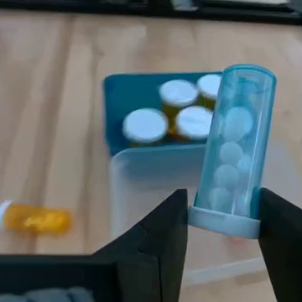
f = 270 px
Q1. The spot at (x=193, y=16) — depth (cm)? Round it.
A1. 60 cm

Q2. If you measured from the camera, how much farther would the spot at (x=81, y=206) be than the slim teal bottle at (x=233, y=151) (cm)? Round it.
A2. 21 cm

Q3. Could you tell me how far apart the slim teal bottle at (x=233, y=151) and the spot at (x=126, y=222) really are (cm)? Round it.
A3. 22 cm

